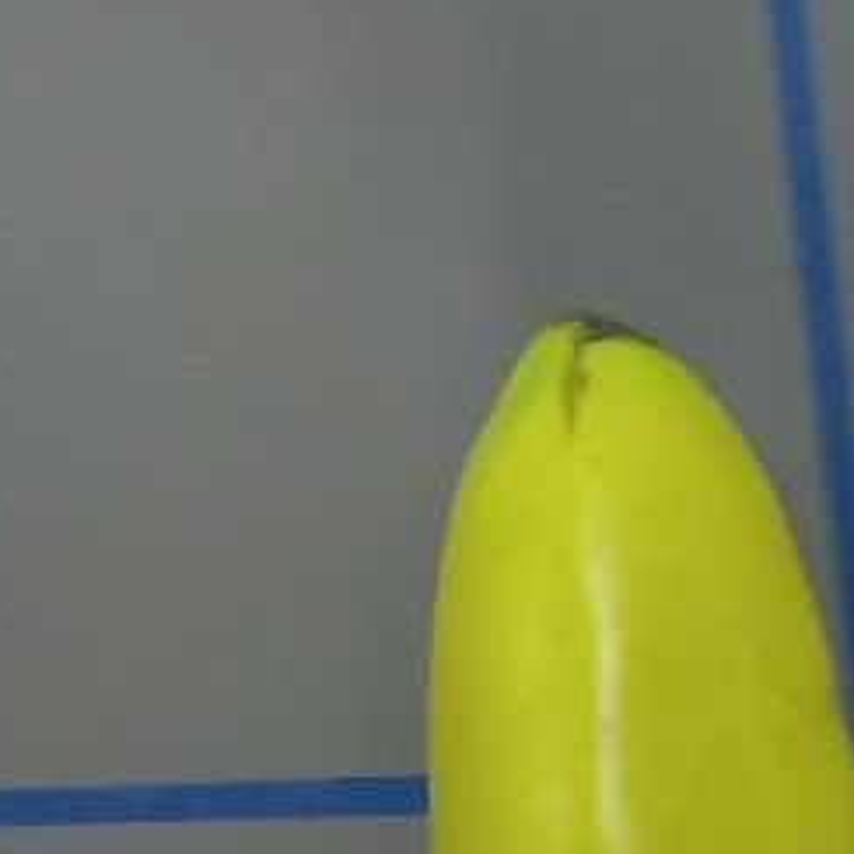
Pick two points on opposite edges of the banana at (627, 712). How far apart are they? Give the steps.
Physical size ≈ 3.9 cm
Edge pixels: (432, 712), (838, 712)
Size in the image = 838 - 432 = 406 px
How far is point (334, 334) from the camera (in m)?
0.453
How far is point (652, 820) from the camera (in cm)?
13.7
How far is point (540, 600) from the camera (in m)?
0.153
